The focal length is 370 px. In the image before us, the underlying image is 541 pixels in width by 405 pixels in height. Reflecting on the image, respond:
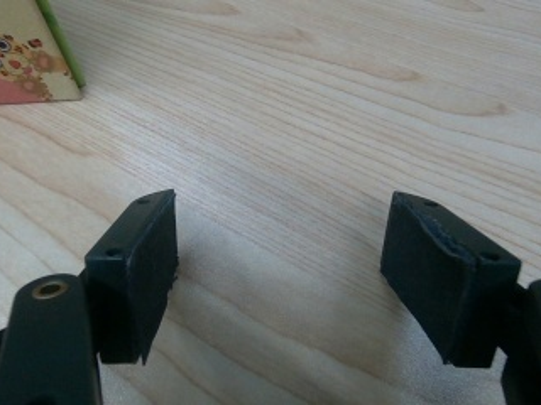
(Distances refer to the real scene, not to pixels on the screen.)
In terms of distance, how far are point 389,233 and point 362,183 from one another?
0.04m

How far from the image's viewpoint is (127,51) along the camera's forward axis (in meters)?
0.15

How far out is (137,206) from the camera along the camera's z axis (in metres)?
0.08

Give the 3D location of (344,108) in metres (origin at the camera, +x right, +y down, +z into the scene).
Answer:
(0.027, -0.035, 0.139)

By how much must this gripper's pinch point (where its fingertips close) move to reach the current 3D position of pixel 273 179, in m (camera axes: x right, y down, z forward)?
(0.000, -0.014, 0.009)

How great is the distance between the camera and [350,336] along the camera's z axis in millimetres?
99

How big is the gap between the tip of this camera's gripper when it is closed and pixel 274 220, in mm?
2

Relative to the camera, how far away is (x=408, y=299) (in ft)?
0.28

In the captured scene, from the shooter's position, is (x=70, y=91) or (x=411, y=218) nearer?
(x=411, y=218)

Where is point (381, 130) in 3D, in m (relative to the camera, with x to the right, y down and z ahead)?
(0.039, -0.026, 0.134)

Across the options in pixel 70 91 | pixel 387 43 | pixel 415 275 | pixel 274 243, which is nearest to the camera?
pixel 415 275

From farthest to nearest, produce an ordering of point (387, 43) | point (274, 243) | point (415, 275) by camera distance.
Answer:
point (387, 43), point (274, 243), point (415, 275)

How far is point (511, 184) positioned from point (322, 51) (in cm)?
8.6

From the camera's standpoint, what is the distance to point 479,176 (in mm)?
127

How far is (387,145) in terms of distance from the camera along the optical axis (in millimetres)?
131

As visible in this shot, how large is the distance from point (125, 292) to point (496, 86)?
154 millimetres

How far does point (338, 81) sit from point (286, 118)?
1.13 inches

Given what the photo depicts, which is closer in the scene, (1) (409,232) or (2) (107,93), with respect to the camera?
(1) (409,232)

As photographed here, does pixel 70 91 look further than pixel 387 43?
No

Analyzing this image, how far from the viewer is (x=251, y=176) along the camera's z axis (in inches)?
4.80

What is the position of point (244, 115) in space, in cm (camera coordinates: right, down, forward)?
(-1.0, -3.2, 13.5)

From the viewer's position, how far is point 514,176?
127 millimetres

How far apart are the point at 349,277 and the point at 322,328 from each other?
0.055ft

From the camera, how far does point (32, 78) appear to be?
12.5cm

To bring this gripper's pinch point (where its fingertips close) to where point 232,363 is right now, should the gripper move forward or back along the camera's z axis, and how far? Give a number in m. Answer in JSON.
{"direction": "back", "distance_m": 0.019}

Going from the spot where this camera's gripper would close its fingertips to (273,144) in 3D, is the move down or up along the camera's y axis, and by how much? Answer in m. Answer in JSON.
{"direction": "up", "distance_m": 0.027}

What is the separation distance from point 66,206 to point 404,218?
99mm
